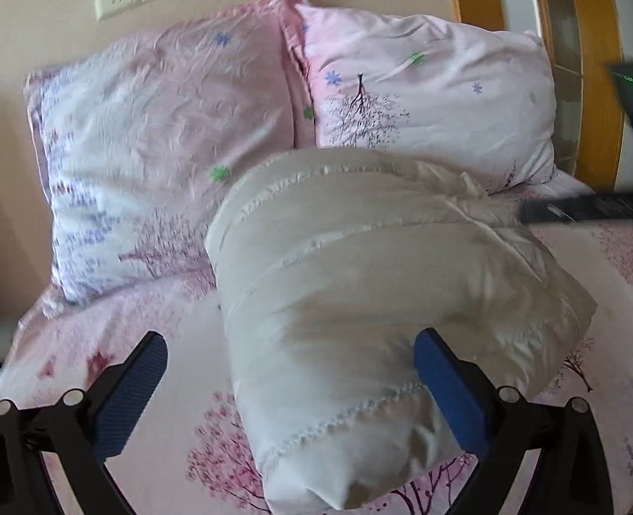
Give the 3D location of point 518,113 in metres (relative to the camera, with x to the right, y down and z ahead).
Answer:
(0.346, -0.235, 0.372)

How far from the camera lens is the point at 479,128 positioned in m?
0.382

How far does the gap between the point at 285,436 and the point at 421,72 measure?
1.497 feet

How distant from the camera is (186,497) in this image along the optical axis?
0.502 feet

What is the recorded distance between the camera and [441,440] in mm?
97

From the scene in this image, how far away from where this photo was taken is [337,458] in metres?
0.090

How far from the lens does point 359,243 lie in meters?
0.152

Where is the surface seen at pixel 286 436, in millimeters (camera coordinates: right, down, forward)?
(-10, 70, 101)

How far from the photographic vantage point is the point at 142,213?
0.332 meters

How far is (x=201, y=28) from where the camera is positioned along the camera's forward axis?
0.302m

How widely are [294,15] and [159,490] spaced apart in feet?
1.884

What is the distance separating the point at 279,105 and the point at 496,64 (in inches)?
14.34

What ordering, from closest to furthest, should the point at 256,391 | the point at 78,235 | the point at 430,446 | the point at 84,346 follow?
the point at 430,446
the point at 256,391
the point at 84,346
the point at 78,235

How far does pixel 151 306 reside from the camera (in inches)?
13.32

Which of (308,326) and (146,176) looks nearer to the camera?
(308,326)

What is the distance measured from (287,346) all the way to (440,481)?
6.30 inches

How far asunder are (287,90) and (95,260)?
370 mm

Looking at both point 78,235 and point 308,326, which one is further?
point 78,235

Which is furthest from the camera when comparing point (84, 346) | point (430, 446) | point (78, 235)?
point (78, 235)

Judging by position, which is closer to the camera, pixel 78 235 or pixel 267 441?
pixel 267 441

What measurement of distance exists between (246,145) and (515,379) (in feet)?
1.239

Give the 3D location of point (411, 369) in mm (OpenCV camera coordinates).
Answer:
(39, 45, 110)

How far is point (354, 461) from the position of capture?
89 millimetres
